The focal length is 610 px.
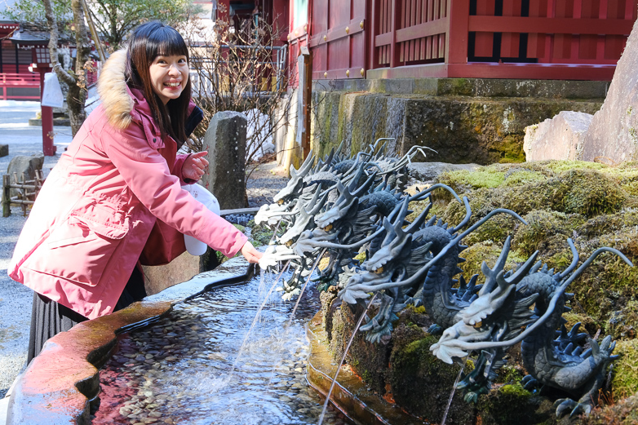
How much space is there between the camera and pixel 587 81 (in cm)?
507

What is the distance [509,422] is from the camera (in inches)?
70.4

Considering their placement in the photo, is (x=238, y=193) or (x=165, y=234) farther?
(x=238, y=193)

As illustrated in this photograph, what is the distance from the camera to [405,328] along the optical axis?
215 centimetres

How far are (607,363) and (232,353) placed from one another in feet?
5.56

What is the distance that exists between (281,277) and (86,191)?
1.70 metres

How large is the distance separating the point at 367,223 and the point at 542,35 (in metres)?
3.71

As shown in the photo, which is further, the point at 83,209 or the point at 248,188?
the point at 248,188

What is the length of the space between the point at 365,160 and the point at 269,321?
1.01 meters

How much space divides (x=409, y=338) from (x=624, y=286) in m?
0.79

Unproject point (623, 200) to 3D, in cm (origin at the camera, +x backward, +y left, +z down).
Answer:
(-271, -135, -5)

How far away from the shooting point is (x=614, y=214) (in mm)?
2564

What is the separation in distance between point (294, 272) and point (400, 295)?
0.63m

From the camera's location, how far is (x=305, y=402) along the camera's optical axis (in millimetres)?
2399

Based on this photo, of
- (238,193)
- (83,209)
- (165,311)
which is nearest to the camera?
(83,209)

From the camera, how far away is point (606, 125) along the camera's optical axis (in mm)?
3782

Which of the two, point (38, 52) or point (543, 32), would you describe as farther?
point (38, 52)

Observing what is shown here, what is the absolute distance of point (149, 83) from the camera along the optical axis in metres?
2.49

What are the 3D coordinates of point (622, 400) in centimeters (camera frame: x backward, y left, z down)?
(-158, -78, 49)

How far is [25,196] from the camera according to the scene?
9762 mm

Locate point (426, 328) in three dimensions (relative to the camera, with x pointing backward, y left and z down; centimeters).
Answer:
(-222, -39, 42)

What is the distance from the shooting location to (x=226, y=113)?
693cm

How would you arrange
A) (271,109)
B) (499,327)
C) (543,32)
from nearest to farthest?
(499,327) → (543,32) → (271,109)
